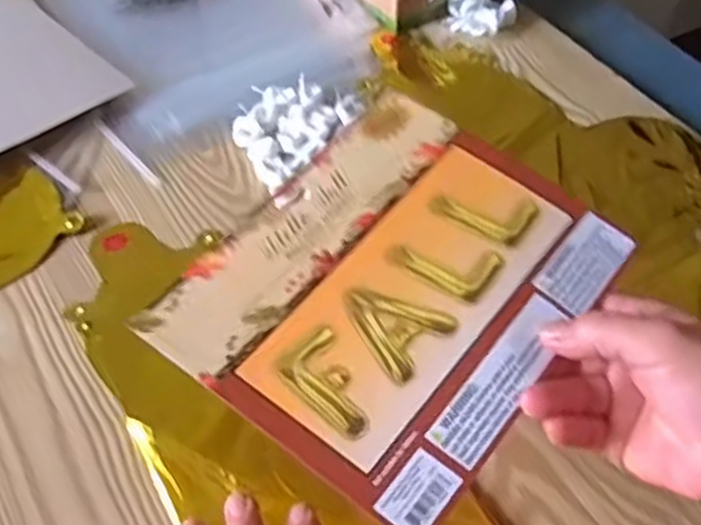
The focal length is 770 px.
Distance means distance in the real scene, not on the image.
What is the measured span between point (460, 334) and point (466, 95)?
322 millimetres

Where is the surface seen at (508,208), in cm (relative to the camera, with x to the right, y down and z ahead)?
(8.0, -2.7, 38.0)

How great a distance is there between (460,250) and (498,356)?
0.06 meters

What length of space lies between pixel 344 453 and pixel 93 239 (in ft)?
0.90

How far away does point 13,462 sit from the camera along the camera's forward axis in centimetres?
41.3

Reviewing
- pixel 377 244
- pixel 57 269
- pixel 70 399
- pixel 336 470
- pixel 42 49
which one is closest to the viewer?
pixel 336 470

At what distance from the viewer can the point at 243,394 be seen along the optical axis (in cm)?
32.7

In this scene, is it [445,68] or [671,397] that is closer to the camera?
[671,397]

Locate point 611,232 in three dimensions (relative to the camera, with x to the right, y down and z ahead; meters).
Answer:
(0.131, -0.015, 0.378)

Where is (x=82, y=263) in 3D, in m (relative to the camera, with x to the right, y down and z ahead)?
(-0.170, 0.001, 0.498)

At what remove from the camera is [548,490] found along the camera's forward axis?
40.0 cm

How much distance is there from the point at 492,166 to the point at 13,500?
0.992ft

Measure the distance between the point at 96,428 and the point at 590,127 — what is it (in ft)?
1.33

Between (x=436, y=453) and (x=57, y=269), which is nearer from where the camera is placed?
(x=436, y=453)

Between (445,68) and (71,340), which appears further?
(445,68)

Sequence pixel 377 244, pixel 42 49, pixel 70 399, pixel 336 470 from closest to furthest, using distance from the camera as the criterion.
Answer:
pixel 336 470
pixel 377 244
pixel 70 399
pixel 42 49

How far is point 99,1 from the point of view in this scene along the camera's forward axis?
66.9cm

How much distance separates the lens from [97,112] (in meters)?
0.58

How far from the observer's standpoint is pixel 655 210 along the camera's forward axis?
0.53 metres

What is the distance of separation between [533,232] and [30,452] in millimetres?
289

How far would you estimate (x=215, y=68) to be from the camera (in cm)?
62.1

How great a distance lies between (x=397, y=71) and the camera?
24.44 inches

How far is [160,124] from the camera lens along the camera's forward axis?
57.9cm
